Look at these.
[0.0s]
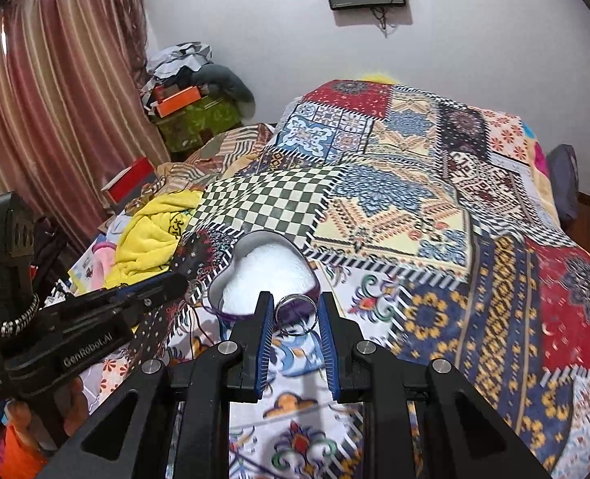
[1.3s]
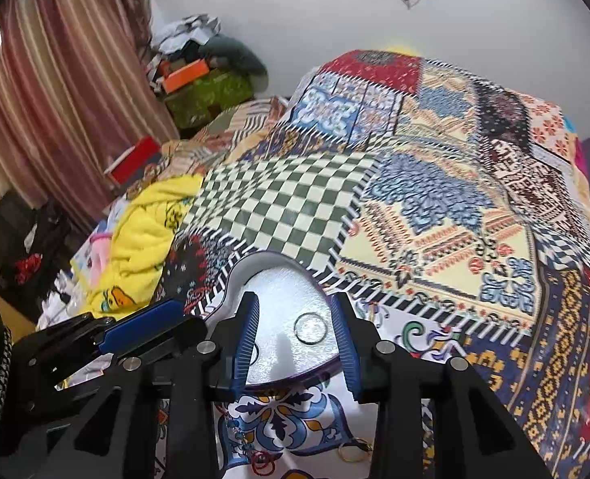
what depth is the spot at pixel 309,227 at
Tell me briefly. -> Maybe 22.1 centimeters.
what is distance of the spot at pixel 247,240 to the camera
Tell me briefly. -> Close to 23.5 centimeters.
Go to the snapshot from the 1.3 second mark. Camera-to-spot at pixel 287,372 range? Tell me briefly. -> 13.4 centimeters from the camera.
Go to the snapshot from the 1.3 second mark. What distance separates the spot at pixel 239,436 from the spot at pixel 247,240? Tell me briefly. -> They're about 17.1 centimeters apart.
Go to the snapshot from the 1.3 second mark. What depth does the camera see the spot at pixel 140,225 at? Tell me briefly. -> The camera is 40.9 centimeters from the spot at pixel 140,225.
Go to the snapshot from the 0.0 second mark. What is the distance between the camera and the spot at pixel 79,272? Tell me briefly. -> I'd estimate 68.0 centimeters.
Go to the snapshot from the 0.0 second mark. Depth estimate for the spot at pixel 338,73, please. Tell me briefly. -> Approximately 119.6 centimeters.
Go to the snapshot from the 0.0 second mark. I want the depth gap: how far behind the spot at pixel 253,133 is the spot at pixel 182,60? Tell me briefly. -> The spot at pixel 182,60 is 16.0 centimeters farther back.
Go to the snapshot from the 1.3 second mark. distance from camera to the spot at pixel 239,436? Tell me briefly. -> Around 12.6 centimeters.
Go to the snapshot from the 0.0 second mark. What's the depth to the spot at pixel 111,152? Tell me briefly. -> Approximately 134.5 centimeters.
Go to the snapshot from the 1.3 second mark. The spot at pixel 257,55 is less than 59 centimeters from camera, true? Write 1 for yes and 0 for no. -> 0
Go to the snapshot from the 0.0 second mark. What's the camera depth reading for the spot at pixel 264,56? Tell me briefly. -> Close to 126.8 centimeters.
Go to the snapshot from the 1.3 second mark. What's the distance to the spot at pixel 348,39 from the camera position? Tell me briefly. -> It's about 99.0 centimeters away.
